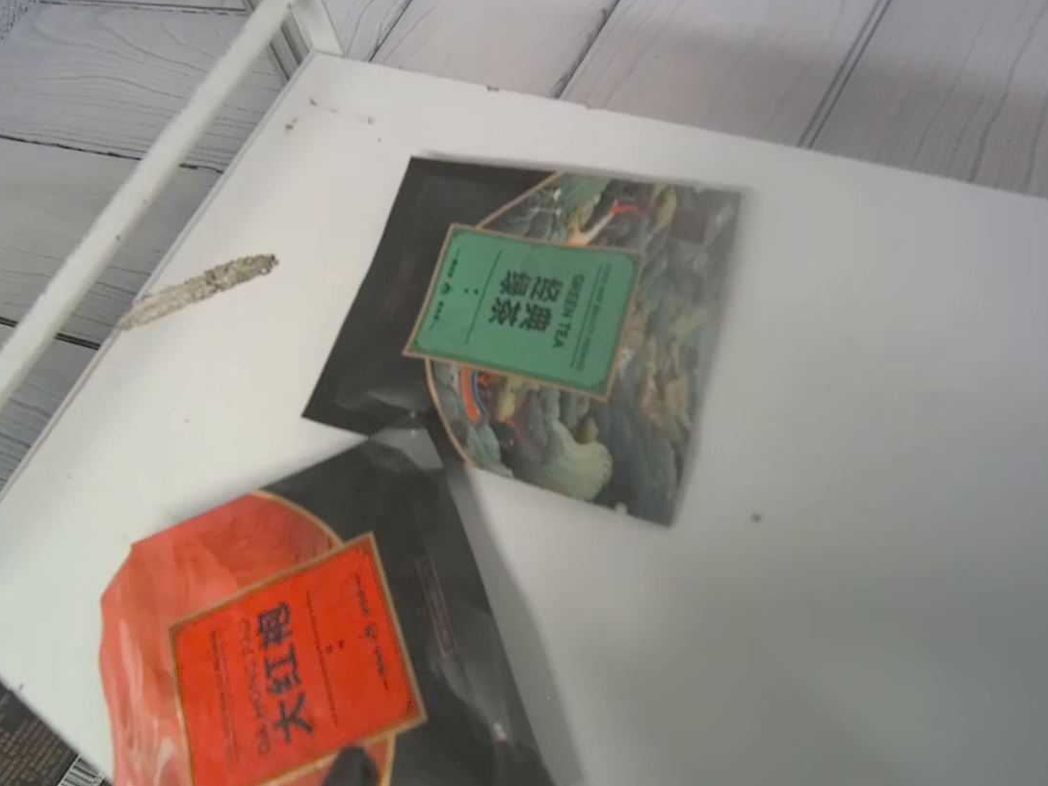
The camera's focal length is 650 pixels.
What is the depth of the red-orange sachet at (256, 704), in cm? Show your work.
Physical size ≈ 8.5 cm
Endpoints: (114, 761), (489, 613)
Apparent size = √((489 - 114)² + (761 - 613)²) = 403 px
Depth = focal length × physical size / apparent size = 650 × 8.5 / 403 = 13.7 cm
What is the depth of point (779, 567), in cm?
12.6
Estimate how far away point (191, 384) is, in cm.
17.7
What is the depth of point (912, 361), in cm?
13.5
